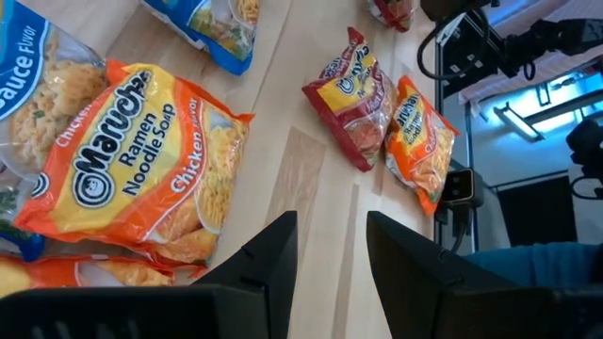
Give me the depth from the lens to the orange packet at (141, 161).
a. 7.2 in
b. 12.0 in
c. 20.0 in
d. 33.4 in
a
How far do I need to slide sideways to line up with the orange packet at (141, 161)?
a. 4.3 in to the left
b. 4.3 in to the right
a
